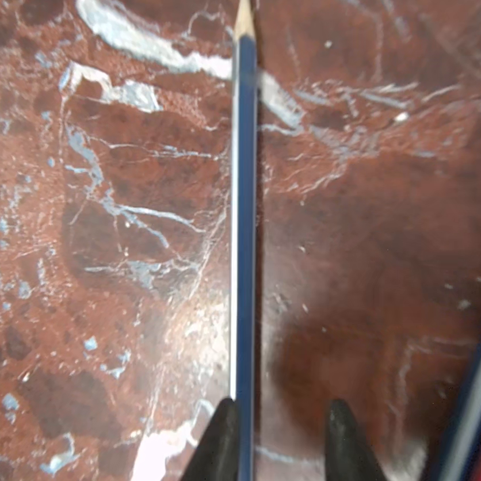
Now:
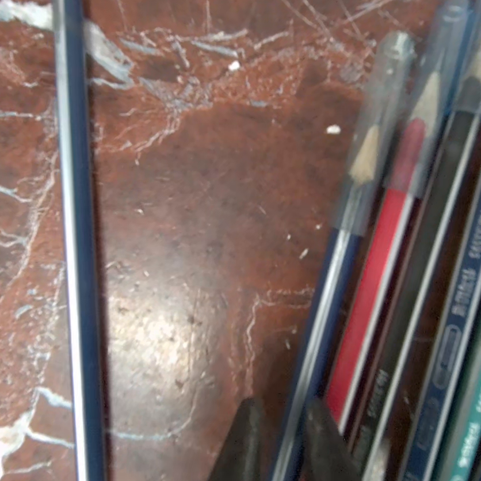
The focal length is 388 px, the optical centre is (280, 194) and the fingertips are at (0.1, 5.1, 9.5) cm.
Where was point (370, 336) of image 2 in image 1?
out of view
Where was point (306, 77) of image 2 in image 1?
[475, 130]
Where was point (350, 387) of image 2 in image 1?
out of view
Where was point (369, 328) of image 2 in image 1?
out of view
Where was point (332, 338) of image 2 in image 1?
out of view
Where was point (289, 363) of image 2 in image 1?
[444, 413]
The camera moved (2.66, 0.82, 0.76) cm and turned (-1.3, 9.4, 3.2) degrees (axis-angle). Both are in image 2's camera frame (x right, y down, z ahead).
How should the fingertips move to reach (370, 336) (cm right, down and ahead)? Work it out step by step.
Same point in image 1: out of view, so can't triangulate
Depth by eye ≈ 9.7 cm
Right of the camera ≈ 2.3 cm
Down from the camera ≈ 3.3 cm
From the fingertips = (right, down, depth) − fingertips = (2.3, 3.3, 9.7) − (0.1, 5.1, 9.5) = (2.2, -1.8, 0.2) cm
Between the fingers? maybe
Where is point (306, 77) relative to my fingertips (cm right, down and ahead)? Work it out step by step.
Same point in image 1: (475, 130)
Lens distortion: small
With the camera's turn undone = (475, 130) rotated by (1.3, -9.4, -3.2) degrees = (398, 117)
Shift in x = 398 − 306 = 92 px
Pixels from centre = 398 − 280 = 118 px
Depth = (focal length × move right − pixels from centre × move ahead) / shift = (388 × 2.66 − 118 × 0.76) / 92 = (1032.08 − 89.68) / 92 = 942.4 / 92 = 10.2 cm
Right of the camera ≈ 0.7 cm
Down from the camera ≈ -2.9 cm
From the fingertips = (right, down, depth) − fingertips = (0.7, -2.9, 10.2) − (0.1, 5.1, 9.5) = (0.6, -8.0, 0.7) cm
Between the fingers? no
